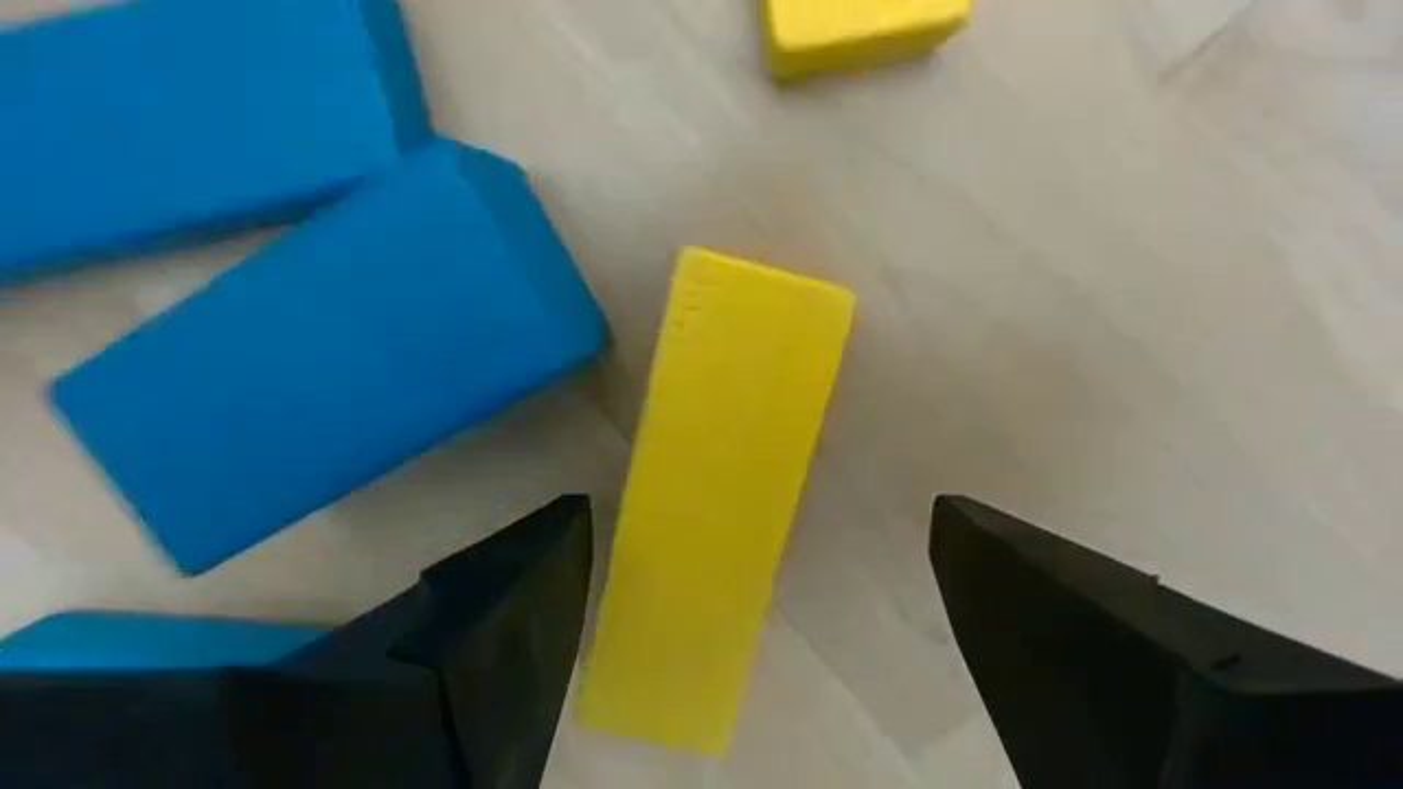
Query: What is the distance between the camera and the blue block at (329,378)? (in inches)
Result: about 3.5 inches
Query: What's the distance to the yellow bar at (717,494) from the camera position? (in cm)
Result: about 10.3 centimeters
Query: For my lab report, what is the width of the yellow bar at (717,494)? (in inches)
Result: about 1.0 inches
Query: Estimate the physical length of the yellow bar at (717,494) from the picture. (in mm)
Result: about 75 millimeters
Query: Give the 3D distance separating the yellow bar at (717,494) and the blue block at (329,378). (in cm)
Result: about 5.4 centimeters
